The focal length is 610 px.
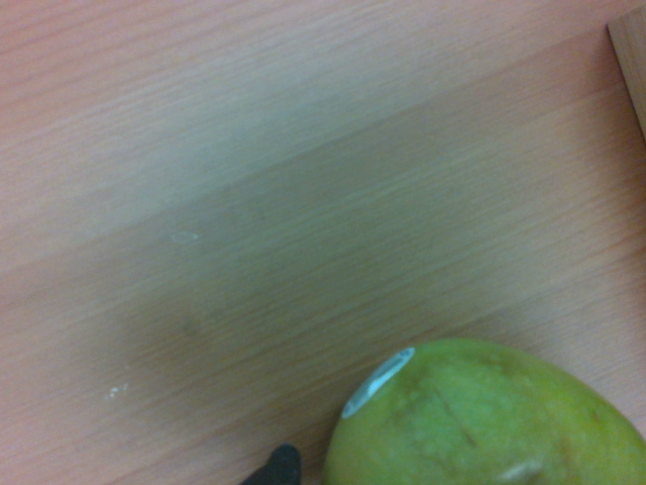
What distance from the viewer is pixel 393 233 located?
15.4 centimetres

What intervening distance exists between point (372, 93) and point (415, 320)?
0.06 meters

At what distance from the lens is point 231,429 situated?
15.0cm

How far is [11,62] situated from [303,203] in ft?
0.25

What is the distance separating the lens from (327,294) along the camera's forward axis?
6.00 inches

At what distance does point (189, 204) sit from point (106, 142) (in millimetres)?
24

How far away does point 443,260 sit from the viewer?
0.509 feet

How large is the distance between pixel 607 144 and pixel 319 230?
77mm

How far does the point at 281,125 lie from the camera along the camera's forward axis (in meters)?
0.15

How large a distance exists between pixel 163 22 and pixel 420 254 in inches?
3.30

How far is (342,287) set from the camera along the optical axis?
0.15 metres

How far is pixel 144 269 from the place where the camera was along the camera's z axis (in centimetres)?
14.7

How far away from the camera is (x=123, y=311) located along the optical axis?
0.15 meters

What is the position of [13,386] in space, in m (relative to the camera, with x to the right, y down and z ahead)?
(-0.072, 0.035, 0.144)

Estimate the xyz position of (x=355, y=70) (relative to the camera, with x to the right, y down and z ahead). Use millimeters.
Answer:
(8, -41, 152)

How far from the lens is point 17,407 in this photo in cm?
14.4

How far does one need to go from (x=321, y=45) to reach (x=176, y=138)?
0.04 meters

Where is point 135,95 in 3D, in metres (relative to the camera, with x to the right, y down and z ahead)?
(-0.045, -0.033, 0.146)
